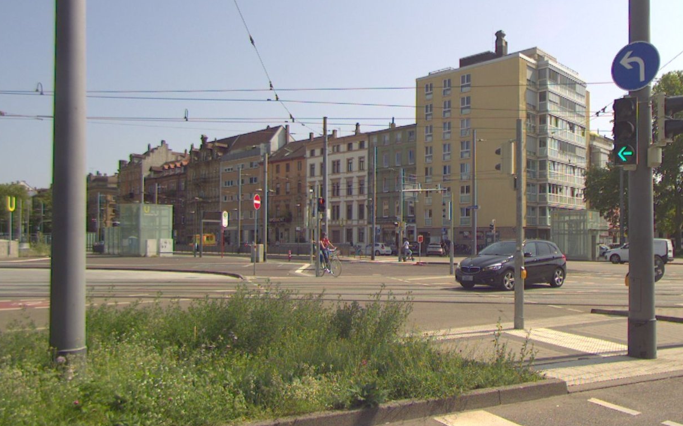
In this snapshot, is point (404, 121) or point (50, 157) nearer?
point (50, 157)

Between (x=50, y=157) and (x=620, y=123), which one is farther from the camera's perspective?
(x=620, y=123)

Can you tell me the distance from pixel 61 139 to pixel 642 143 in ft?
21.0

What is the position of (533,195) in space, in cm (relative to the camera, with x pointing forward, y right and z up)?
(6581, 2371, 202)

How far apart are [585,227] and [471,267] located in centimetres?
3331

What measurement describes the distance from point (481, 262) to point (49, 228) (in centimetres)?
1336

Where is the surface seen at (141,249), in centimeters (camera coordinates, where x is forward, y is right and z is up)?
(4615, -1597, -289)

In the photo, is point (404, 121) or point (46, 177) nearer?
point (46, 177)

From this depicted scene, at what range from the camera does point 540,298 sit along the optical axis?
42.6 ft

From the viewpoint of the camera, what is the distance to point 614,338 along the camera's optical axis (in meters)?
7.67

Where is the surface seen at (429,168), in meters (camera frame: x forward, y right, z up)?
(72.08, 11.80, 5.60)

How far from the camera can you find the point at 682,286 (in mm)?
16316

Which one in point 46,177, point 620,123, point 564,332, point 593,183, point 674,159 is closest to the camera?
point 46,177

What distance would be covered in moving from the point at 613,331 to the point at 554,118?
64.7 meters

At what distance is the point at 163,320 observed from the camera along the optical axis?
6315mm

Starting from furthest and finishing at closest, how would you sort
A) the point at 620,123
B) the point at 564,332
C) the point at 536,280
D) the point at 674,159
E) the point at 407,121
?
the point at 407,121, the point at 674,159, the point at 536,280, the point at 564,332, the point at 620,123

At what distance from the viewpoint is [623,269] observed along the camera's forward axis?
6.74 metres

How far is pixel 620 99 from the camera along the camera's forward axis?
22.0 feet

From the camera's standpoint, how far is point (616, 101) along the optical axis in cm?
661

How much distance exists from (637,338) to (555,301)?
6020 millimetres

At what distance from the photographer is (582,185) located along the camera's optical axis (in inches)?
2401

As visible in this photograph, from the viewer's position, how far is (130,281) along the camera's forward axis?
1825 centimetres

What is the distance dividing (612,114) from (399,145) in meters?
70.3
